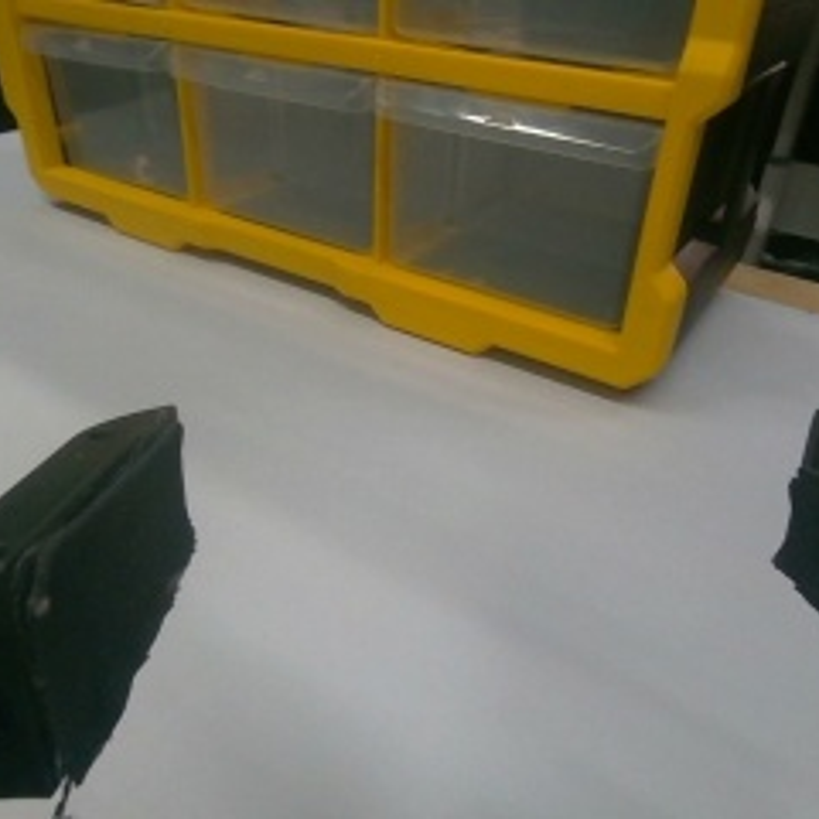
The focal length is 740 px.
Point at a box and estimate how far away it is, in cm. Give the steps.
Pixel: (520, 179)
Edge pixels: (485, 288), (522, 104)
Apparent size = √((522 − 485)² + (288 − 104)²) = 188 px
Actual size ≈ 7.7 cm
Distance = focal length × actual size / apparent size = 740 × 7.7 / 188 = 30.3 cm
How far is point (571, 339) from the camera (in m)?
0.293
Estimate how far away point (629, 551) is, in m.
0.229
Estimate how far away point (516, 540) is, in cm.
23.2
